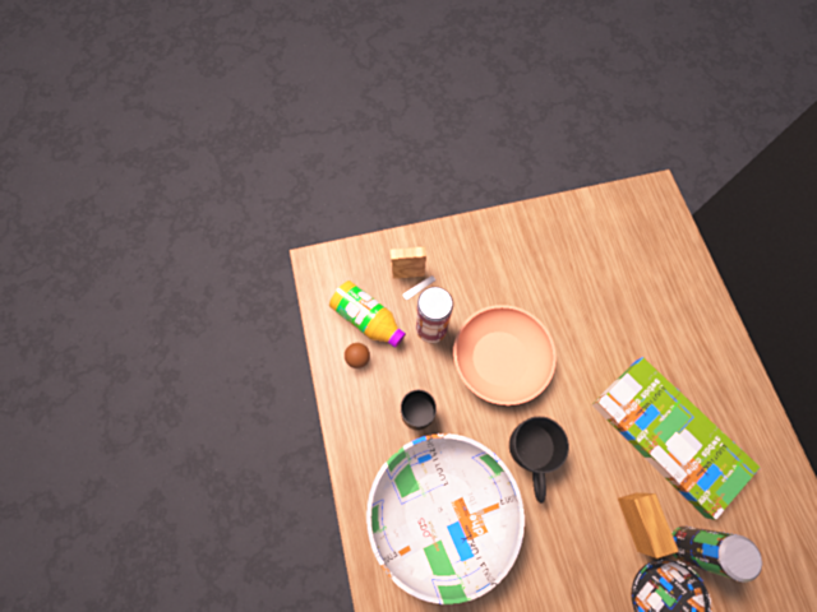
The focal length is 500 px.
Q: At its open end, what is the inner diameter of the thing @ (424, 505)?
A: 203 mm
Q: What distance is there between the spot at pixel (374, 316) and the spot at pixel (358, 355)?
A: 66 mm
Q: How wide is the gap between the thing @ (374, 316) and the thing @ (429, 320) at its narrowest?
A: 19 mm
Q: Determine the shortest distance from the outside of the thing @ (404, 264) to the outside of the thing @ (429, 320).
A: 70 mm
